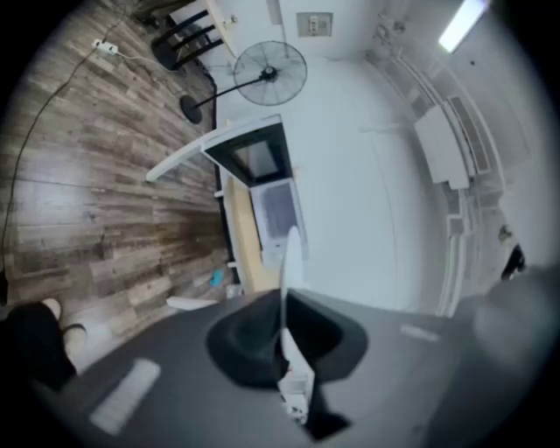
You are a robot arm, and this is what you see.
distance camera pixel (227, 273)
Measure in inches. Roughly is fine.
57 inches.

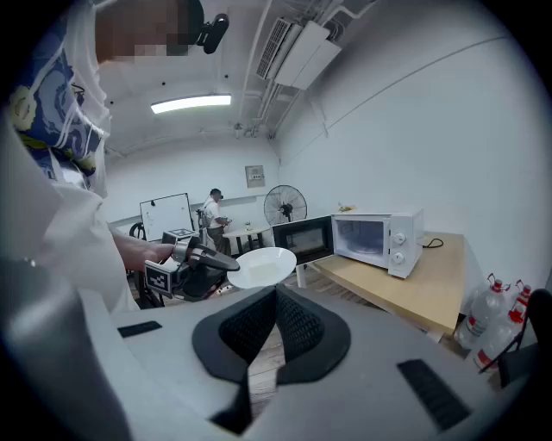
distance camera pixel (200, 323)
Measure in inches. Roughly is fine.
2 inches.

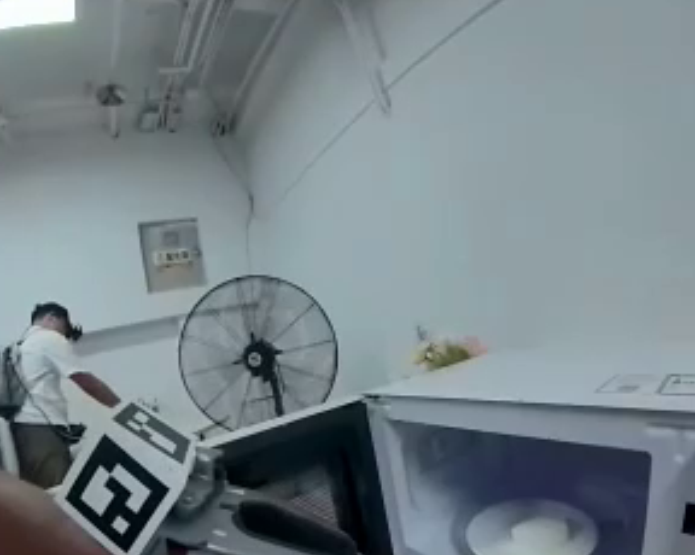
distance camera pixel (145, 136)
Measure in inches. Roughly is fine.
109 inches.

